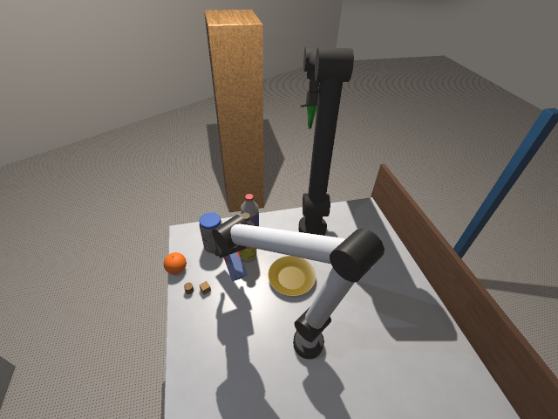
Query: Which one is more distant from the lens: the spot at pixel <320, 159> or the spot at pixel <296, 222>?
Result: The spot at pixel <296, 222>
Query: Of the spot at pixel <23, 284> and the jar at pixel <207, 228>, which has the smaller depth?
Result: The jar at pixel <207, 228>
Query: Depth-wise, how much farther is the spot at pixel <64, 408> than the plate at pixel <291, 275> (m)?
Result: 0.441 m
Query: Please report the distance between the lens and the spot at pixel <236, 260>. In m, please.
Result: 1.046 m
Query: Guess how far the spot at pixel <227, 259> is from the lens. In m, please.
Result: 1.057 m
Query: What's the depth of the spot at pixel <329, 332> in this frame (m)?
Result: 1.003 m
